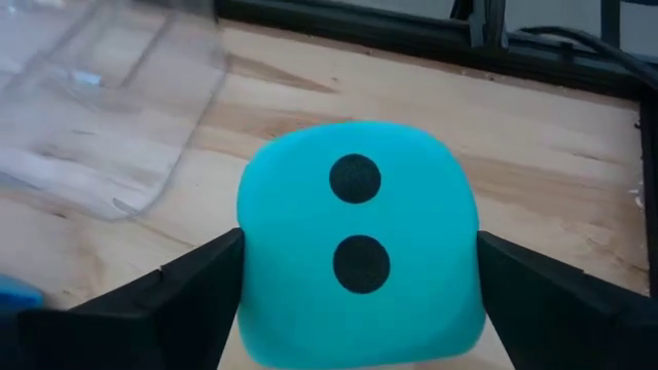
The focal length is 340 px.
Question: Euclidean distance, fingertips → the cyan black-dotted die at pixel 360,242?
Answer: 0.7 centimetres.

